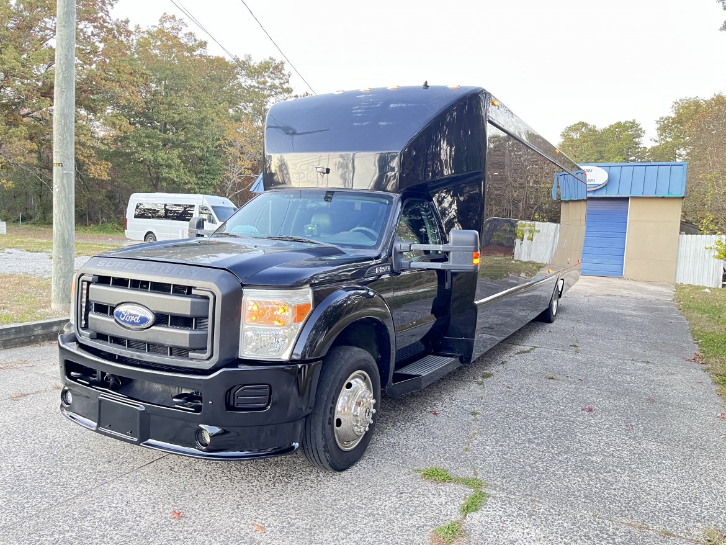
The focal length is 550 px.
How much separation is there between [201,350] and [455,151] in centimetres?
316

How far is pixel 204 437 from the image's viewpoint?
3.06 meters

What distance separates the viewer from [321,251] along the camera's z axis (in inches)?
152

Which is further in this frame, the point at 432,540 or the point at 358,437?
the point at 358,437

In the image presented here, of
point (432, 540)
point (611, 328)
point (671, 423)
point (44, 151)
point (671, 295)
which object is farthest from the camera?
point (44, 151)

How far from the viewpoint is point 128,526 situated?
296 centimetres

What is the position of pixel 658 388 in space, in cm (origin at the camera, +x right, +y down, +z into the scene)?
(332, 131, 614)

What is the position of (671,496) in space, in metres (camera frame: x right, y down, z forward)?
(2.01, 1.46, 3.56)

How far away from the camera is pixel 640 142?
62.4 metres

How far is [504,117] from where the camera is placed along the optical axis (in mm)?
6137

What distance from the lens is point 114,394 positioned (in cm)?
325

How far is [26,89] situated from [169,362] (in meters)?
25.9

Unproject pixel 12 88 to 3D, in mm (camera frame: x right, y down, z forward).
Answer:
(-15109, -7922, 23531)

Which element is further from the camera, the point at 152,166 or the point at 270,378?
the point at 152,166

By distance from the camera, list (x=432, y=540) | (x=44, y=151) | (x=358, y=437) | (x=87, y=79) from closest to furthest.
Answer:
(x=432, y=540), (x=358, y=437), (x=87, y=79), (x=44, y=151)

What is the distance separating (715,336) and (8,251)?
18.7m

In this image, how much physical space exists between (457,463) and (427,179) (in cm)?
243

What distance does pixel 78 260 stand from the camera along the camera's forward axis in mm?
15180

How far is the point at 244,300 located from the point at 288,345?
0.36 metres

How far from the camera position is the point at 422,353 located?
5188 mm

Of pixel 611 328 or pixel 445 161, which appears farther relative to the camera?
pixel 611 328

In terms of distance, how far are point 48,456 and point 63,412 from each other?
0.41 meters

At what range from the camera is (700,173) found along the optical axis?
96.4ft
